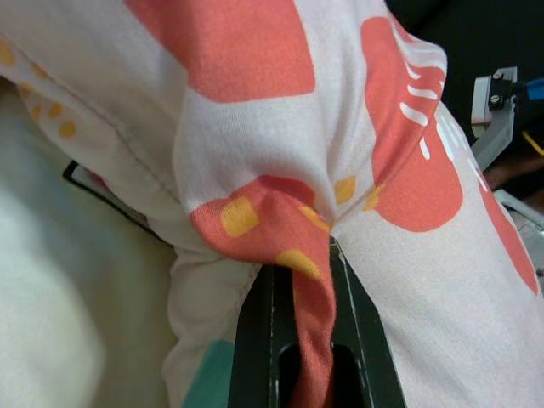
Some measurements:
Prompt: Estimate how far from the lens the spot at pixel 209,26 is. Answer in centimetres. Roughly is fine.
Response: 6 centimetres

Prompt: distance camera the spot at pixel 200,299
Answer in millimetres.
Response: 114 millimetres

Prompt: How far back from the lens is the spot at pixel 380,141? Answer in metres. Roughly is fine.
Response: 0.11 metres

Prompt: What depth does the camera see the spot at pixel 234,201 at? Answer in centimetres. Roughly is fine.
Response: 7 centimetres

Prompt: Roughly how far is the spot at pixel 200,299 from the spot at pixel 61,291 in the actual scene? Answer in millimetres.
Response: 75 millimetres

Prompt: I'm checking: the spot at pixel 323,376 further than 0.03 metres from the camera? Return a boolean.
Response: true

